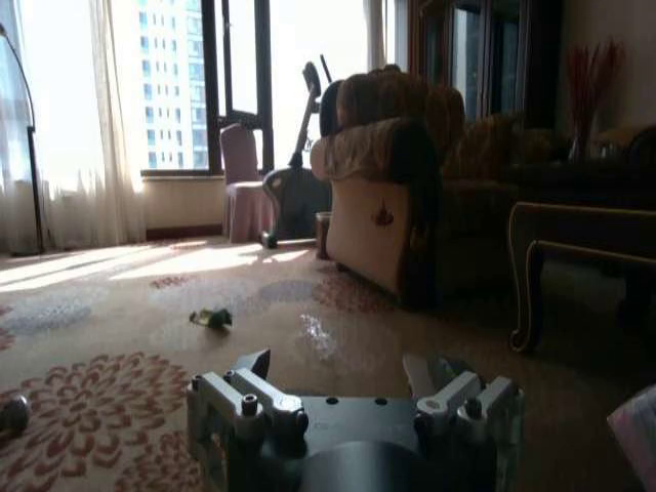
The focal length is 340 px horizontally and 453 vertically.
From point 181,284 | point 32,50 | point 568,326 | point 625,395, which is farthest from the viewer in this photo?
point 32,50

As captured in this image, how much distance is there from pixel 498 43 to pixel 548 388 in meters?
3.218

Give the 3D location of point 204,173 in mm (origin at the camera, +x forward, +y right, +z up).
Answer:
(3525, -1361, 609)

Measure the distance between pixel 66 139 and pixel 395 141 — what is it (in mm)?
3064

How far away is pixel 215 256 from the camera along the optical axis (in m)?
2.586

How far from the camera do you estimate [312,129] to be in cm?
334.1

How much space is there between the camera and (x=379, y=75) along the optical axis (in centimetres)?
215.2

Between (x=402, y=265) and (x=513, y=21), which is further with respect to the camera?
(x=513, y=21)

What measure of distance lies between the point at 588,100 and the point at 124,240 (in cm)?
420.9

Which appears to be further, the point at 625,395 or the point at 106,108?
the point at 106,108

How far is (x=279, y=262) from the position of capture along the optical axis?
238.8 cm

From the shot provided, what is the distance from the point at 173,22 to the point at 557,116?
148.26 inches

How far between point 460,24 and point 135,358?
4.141 metres

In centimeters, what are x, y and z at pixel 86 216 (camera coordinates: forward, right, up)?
(303.4, -226.2, 23.0)

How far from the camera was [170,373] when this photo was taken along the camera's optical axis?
1.080 m

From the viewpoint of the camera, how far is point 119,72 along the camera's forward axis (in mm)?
3049

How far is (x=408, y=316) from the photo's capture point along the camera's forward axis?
1.509 meters

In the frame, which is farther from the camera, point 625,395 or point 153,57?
point 153,57

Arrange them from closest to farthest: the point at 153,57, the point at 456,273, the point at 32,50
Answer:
1. the point at 456,273
2. the point at 32,50
3. the point at 153,57

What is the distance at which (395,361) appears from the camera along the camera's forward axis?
114.3 centimetres

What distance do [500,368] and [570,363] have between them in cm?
24.8

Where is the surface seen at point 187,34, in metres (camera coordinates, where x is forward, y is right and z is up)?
(3.405, -1.499, 1.668)

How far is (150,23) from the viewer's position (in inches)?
127.41
